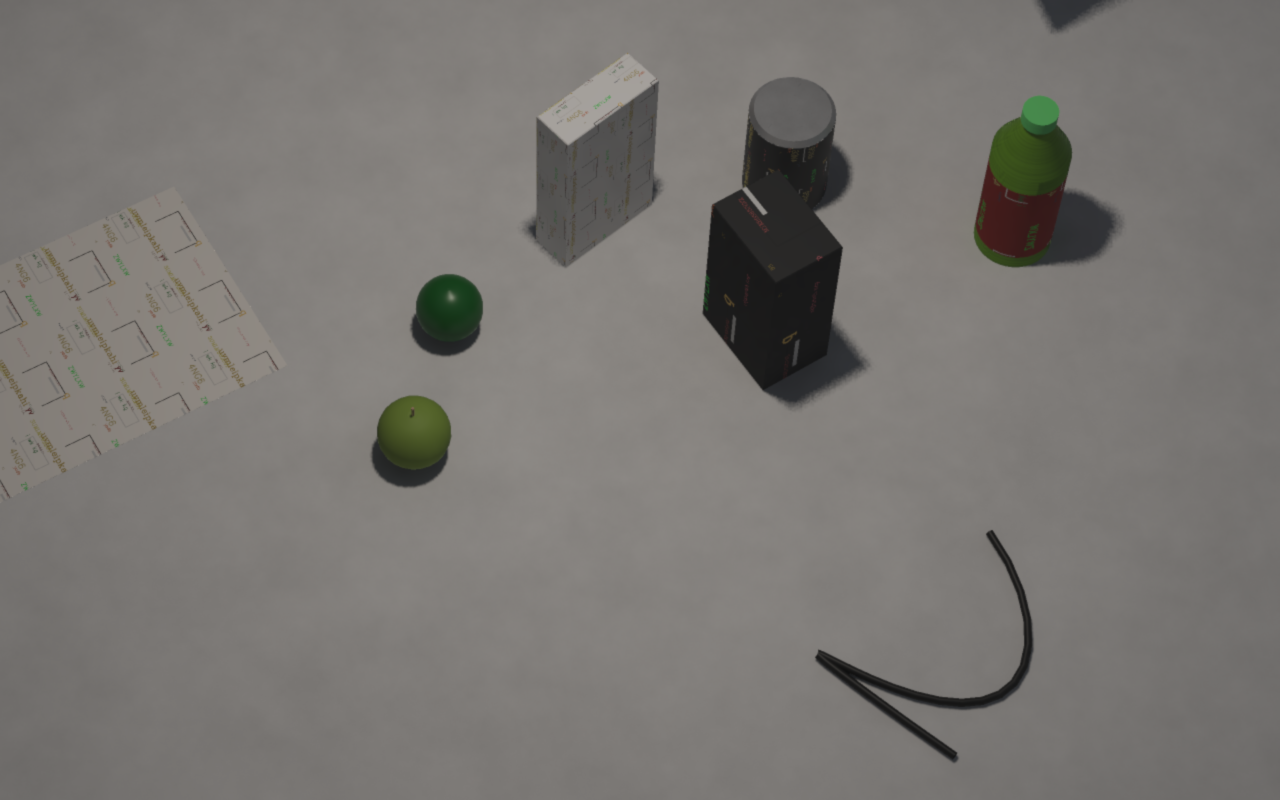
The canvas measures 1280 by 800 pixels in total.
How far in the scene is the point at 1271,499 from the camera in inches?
104.02

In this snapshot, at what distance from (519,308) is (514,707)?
37.4 centimetres

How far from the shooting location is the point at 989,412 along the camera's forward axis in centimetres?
267.7

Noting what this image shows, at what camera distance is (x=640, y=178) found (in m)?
2.724

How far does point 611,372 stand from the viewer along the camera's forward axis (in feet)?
8.814

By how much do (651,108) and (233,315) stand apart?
1.298 ft

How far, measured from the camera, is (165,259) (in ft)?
8.962

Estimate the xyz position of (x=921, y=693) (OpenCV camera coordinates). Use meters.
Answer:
(0.223, 0.232, 2.533)

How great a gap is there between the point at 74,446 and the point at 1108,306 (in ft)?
2.885

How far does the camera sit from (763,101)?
2.701 meters

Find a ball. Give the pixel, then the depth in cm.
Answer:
(449, 307), 265.3 cm

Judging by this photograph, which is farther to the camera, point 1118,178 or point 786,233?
point 1118,178

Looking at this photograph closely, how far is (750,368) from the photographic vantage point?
2.681 meters

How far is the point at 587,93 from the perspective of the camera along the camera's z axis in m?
2.613

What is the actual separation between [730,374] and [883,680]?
310 millimetres

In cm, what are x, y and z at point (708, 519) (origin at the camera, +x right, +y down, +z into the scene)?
(5.6, 9.8, 261.6)

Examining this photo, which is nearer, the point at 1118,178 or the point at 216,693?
the point at 216,693
